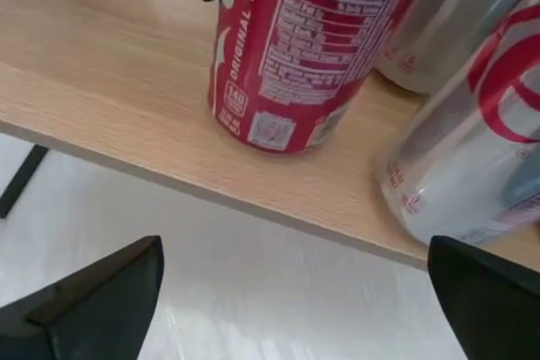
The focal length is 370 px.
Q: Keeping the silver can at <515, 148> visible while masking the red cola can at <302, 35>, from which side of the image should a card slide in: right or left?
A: Left
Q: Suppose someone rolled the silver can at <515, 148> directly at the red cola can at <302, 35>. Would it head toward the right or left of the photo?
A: Left
